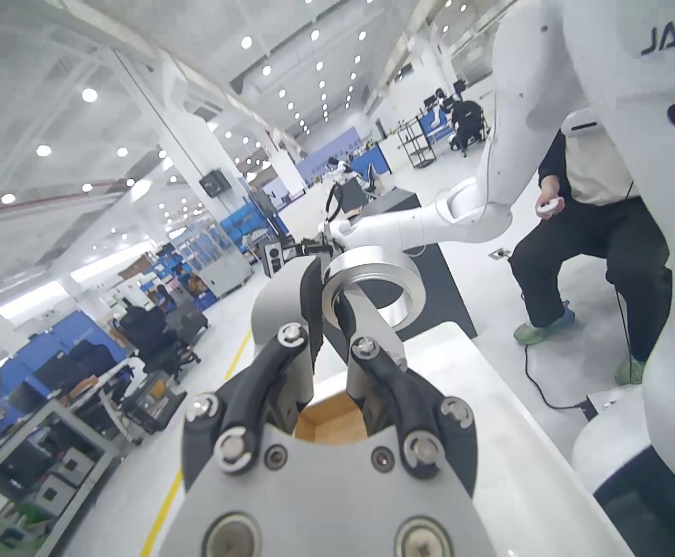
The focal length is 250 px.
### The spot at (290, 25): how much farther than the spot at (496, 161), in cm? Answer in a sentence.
Taking the spot at (496, 161) as the reference, the spot at (290, 25) is farther away by 415 centimetres.

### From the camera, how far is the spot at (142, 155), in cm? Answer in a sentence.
Measured from the camera, the spot at (142, 155) is 558 centimetres away.

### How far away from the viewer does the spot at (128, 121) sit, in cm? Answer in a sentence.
The range from the camera to the spot at (128, 121) is 460 centimetres.

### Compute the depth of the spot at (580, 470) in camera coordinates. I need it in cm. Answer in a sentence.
The estimated depth of the spot at (580, 470) from the camera is 55 centimetres.

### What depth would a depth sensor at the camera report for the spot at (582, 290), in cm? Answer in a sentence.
The distance between the lens and the spot at (582, 290) is 126 centimetres.

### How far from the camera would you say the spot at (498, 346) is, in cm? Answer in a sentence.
Relative to the camera, the spot at (498, 346) sits at a depth of 130 centimetres.

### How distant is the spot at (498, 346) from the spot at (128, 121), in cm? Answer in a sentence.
The vector from the spot at (128, 121) to the spot at (498, 346) has a length of 675 centimetres.

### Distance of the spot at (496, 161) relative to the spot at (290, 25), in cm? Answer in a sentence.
The distance from the spot at (290, 25) to the spot at (496, 161) is 638 centimetres.

